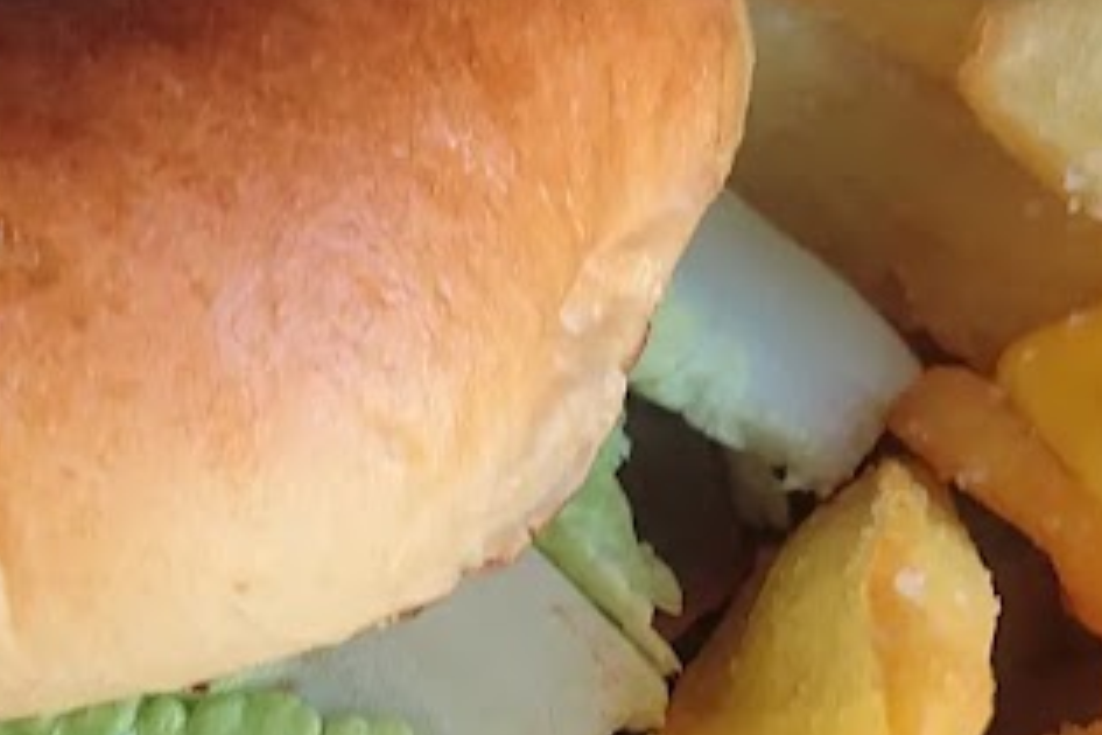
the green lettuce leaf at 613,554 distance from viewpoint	33.1 cm
